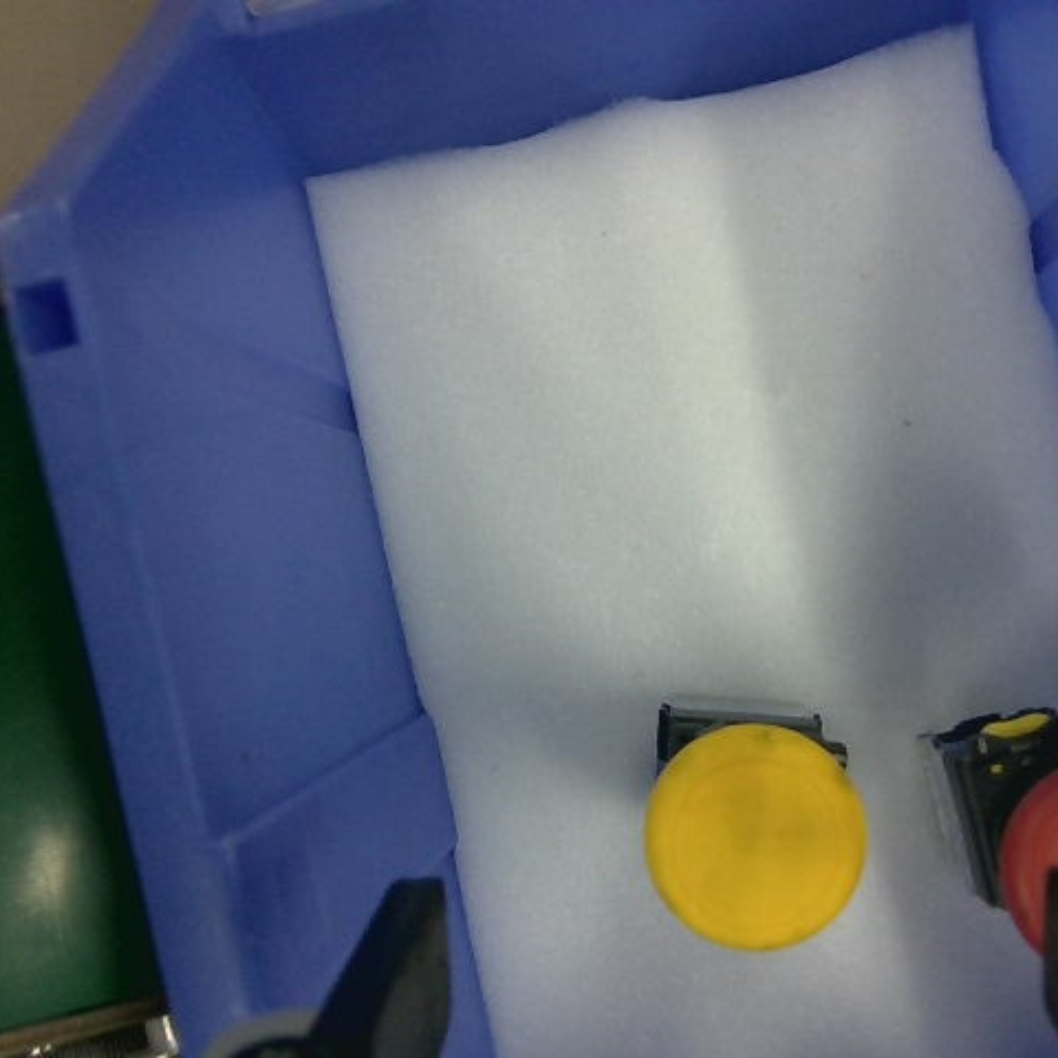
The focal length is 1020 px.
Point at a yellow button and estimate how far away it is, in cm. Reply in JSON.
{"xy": [754, 827], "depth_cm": 17.8}
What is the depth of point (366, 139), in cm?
25.4
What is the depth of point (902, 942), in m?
0.252
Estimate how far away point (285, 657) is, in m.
0.190
